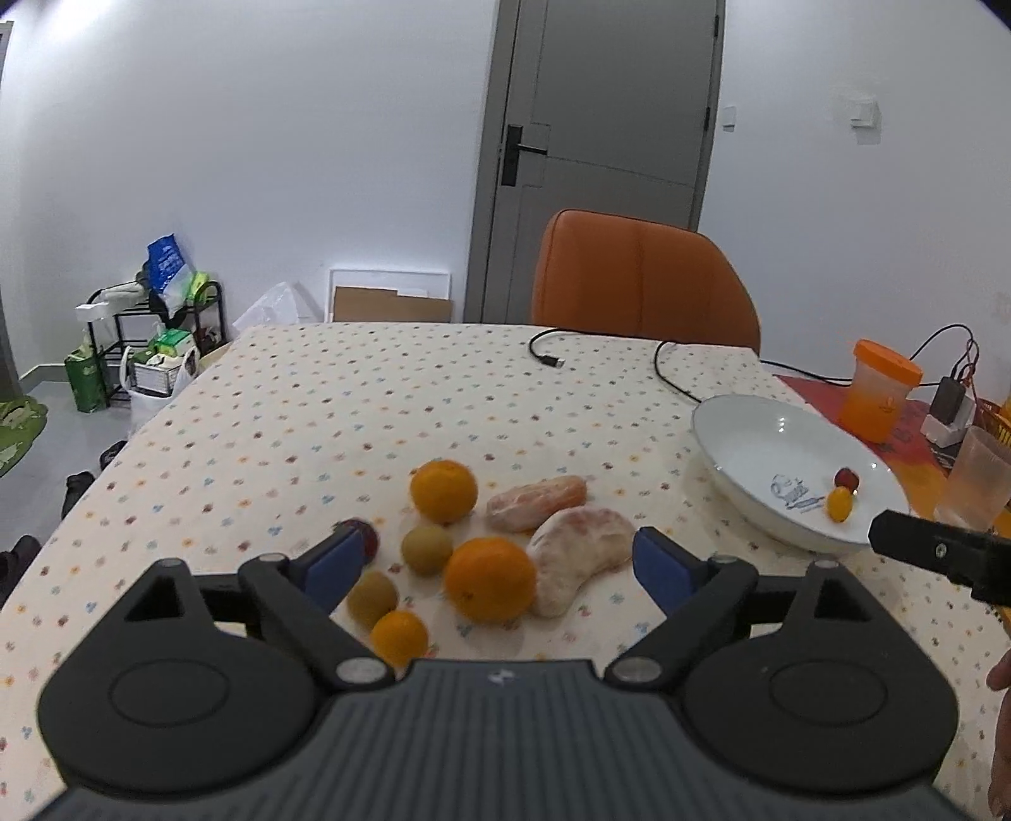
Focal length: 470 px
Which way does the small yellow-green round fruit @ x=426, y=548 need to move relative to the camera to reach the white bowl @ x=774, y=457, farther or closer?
farther
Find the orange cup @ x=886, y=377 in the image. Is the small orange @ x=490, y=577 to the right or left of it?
left
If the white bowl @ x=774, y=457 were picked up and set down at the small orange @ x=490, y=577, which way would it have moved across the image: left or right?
left
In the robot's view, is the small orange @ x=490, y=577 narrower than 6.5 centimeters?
yes
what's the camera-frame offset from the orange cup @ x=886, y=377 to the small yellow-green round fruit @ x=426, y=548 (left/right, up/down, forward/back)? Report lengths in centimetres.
left by 49.0, down by 11.7 and back by 18.6
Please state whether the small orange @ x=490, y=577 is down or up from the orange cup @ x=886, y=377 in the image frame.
down
